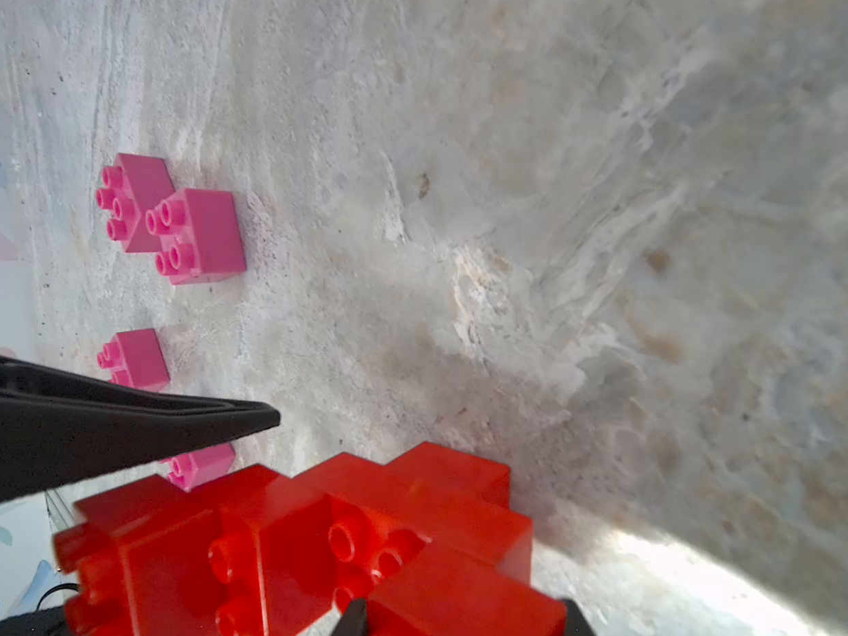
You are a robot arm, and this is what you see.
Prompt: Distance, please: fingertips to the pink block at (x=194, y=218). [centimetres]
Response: 17

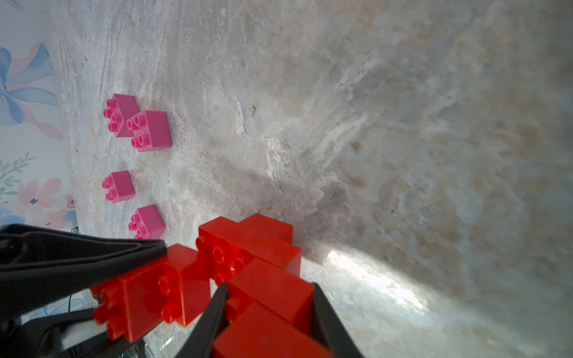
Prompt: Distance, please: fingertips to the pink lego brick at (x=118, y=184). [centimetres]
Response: 26

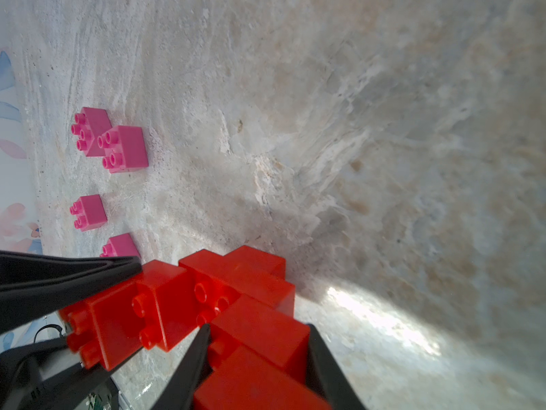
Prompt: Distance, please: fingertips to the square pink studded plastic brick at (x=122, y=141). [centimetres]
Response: 17

